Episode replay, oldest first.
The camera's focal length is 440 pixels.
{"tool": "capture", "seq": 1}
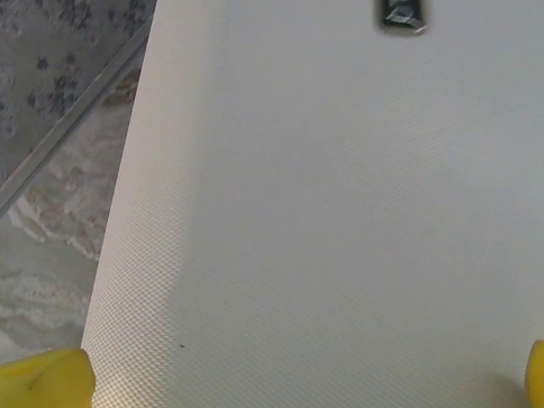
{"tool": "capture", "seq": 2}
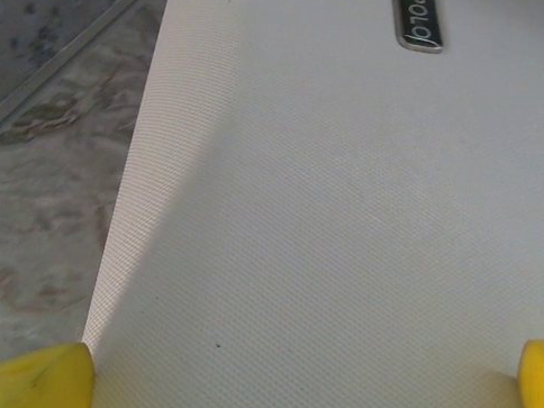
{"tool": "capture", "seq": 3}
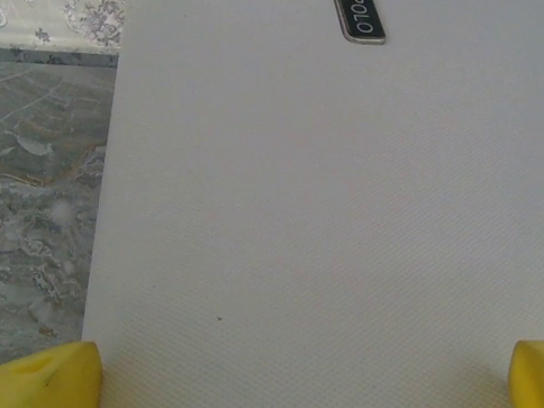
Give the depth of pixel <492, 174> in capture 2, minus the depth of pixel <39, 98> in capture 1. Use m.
-0.267 m

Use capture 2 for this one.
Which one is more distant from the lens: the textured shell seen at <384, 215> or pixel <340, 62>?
pixel <340, 62>

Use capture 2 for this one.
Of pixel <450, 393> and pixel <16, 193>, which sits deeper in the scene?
pixel <16, 193>

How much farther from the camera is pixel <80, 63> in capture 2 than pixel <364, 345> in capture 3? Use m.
0.288 m

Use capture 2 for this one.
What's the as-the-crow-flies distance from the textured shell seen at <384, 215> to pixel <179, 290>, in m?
0.052 m

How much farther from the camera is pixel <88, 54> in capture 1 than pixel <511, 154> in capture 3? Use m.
0.281 m

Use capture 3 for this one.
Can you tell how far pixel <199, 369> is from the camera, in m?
0.095 m

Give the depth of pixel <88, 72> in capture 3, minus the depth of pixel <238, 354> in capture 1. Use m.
0.318 m

